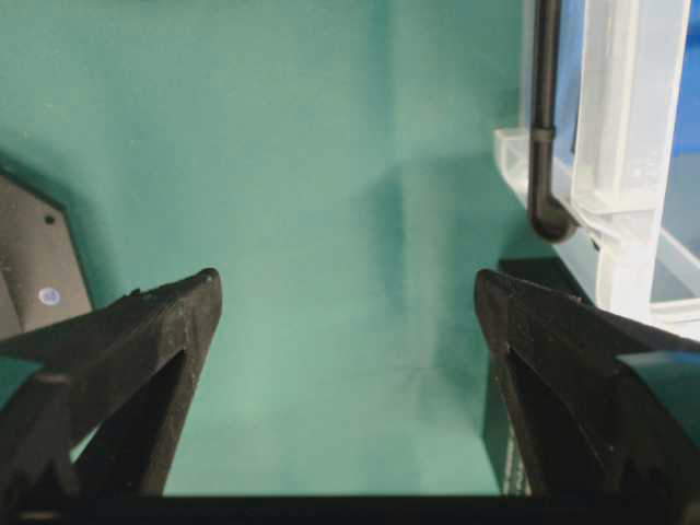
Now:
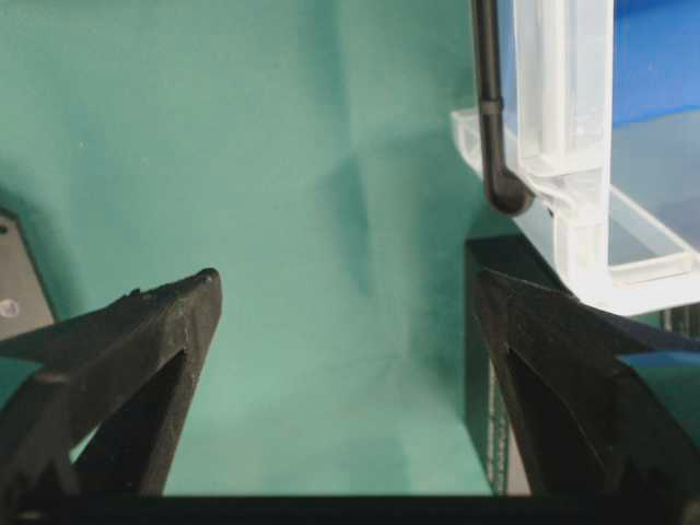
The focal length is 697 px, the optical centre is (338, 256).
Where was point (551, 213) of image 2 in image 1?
[597, 247]
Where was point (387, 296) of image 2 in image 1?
[416, 309]
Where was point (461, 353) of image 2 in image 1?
[484, 369]
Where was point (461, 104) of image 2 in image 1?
[504, 123]
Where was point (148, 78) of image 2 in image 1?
[201, 80]
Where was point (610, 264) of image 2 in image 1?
[653, 301]
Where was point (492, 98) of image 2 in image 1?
[545, 126]
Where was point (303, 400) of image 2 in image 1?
[325, 404]
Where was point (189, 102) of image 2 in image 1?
[240, 106]
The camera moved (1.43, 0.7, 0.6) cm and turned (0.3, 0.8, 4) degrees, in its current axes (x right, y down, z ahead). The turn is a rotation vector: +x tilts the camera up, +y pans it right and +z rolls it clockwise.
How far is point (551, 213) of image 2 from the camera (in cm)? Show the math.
Same point in image 1: (597, 247)
Lens distortion: small
With the camera's turn undone = (597, 247) rotated by (-0.3, -0.8, -4) degrees = (585, 233)
Parallax in x = 585 - 551 = 34 px
Pixels from centre = 585 - 338 = 247 px
Depth = (focal length * move right - pixels from centre * move ahead) / parallax = (697 * 1.43 - 247 * 0.6) / 34 = (996.71 - 148.2) / 34 = 848.51 / 34 = 25.0 cm
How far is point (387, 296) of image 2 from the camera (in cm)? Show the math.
Same point in image 1: (416, 309)
Lens distortion: small
With the camera's turn undone = (416, 309) rotated by (-0.3, -0.8, -4) degrees = (410, 307)
Parallax in x = 410 - 387 = 23 px
Pixels from centre = 410 - 338 = 72 px
Depth = (focal length * move right - pixels from centre * move ahead) / parallax = (697 * 1.43 - 72 * 0.6) / 23 = (996.71 - 43.2) / 23 = 953.51 / 23 = 41.5 cm
